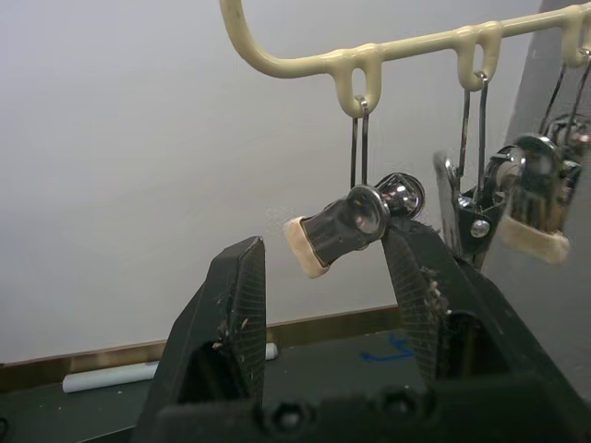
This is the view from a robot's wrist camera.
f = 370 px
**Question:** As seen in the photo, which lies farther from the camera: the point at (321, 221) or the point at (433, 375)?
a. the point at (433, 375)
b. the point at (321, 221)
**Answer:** b.

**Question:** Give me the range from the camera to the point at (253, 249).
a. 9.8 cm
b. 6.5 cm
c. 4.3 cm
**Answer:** a.

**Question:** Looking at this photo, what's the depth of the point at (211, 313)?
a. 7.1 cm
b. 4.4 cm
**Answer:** a.

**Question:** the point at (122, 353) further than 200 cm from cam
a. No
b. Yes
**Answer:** a.

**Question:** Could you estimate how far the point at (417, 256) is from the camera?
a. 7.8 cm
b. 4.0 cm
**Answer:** a.

